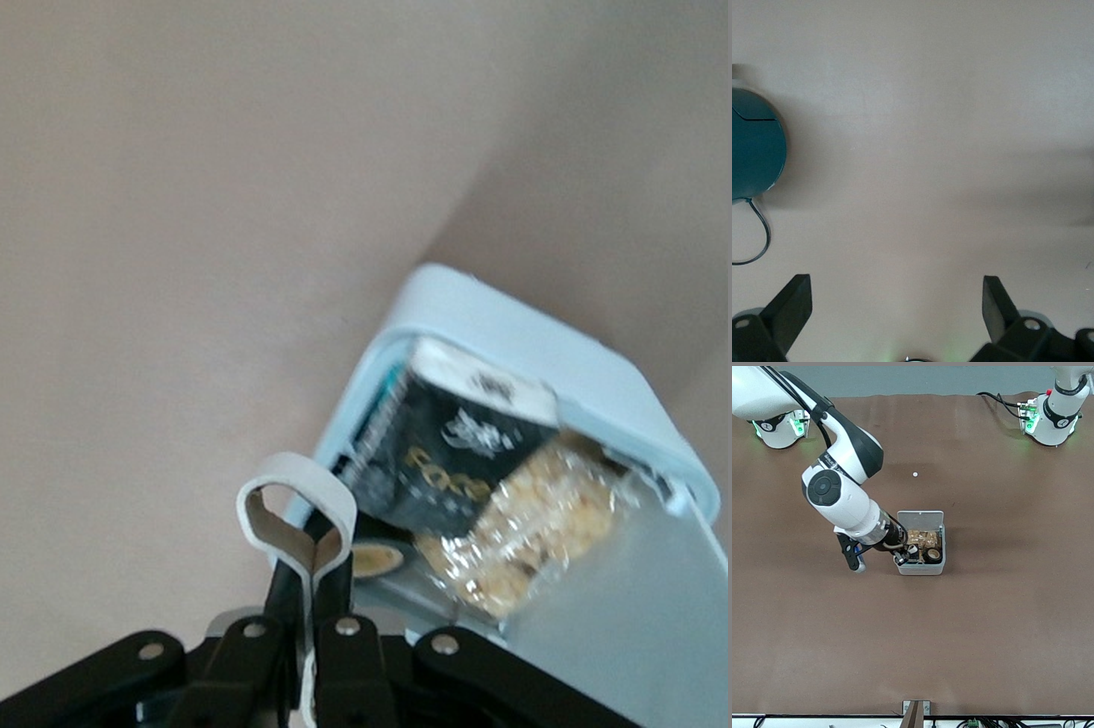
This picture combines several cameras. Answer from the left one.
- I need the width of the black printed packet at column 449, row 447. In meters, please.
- 0.052 m
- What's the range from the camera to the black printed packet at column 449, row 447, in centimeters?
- 20.0 cm
